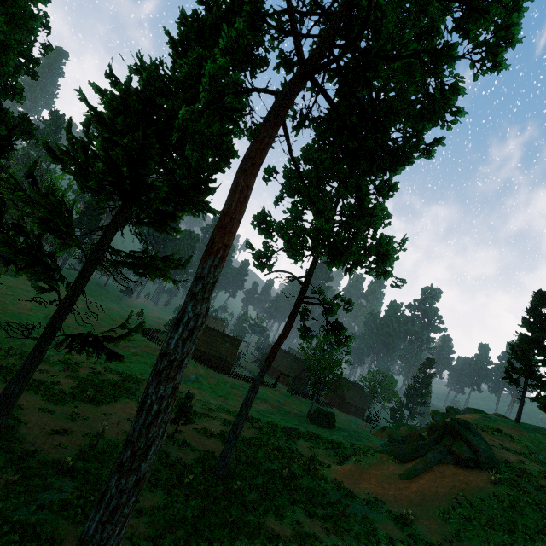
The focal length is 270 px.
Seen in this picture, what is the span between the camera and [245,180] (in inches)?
398

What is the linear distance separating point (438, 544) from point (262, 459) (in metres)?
12.4

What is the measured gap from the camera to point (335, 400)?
74750mm

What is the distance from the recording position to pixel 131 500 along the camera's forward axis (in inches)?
295

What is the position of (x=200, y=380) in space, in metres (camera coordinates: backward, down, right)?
(-43.03, 17.01, -11.36)

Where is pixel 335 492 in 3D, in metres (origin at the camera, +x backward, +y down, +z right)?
(-19.56, 15.74, 4.49)

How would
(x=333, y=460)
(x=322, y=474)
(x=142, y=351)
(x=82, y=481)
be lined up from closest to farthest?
(x=82, y=481)
(x=322, y=474)
(x=333, y=460)
(x=142, y=351)

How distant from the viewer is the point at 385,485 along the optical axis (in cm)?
2133

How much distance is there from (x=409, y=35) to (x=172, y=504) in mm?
25296

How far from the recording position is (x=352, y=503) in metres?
18.5

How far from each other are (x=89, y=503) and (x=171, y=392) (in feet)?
25.2

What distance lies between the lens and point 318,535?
14344mm

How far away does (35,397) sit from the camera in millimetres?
20609

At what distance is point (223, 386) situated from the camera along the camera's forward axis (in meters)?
46.4

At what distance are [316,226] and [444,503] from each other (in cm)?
2011

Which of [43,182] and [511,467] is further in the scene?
[43,182]

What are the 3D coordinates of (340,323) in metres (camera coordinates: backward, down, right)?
(-21.02, 3.91, 5.22)

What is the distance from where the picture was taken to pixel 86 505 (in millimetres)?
10758

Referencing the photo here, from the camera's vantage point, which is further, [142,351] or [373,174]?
[142,351]

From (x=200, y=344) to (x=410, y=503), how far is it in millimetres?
50124

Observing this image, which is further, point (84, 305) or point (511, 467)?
point (84, 305)

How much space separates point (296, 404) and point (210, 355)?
21.8m

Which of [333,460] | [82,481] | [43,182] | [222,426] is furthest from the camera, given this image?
[43,182]
